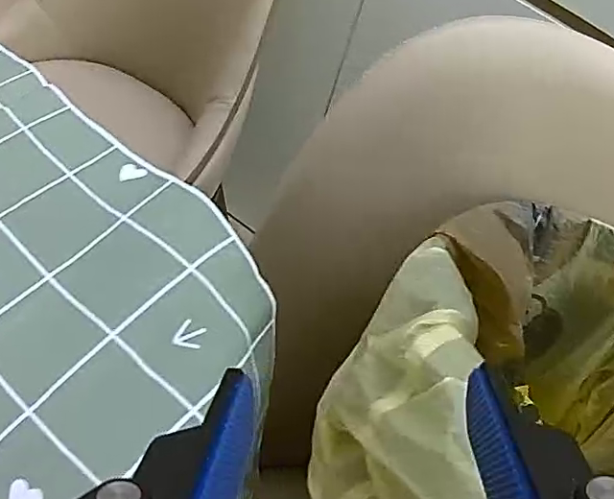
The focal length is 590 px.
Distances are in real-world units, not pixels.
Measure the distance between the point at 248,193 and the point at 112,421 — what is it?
1052 millimetres

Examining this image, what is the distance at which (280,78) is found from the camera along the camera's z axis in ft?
3.371

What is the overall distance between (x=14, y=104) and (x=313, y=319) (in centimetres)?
23.4

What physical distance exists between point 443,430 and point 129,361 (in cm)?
12.8

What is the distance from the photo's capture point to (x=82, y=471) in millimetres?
201

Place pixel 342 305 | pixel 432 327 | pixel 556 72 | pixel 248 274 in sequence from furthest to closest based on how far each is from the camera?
pixel 342 305 > pixel 556 72 > pixel 248 274 > pixel 432 327

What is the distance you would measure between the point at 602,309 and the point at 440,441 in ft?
0.708

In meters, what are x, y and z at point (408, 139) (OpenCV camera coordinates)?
(0.057, -0.063, 0.328)

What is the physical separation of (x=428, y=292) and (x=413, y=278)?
0.53 inches

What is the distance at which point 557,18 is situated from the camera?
2.273 ft

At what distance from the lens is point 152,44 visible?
0.837 meters

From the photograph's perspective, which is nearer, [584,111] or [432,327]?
[432,327]

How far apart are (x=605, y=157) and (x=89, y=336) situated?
303 millimetres

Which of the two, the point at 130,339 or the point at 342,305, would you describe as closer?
the point at 130,339

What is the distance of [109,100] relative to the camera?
2.832ft

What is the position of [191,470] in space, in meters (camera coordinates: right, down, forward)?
(-0.018, 0.034, 0.085)

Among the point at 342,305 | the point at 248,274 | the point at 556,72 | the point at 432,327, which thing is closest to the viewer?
the point at 432,327

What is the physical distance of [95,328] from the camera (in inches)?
9.50

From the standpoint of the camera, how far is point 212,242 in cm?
28.2

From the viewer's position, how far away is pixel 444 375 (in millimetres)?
208

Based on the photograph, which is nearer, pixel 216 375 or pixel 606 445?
pixel 216 375

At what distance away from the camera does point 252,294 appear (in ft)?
0.916

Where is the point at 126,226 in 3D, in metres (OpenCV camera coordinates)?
(-0.089, -0.011, 0.281)
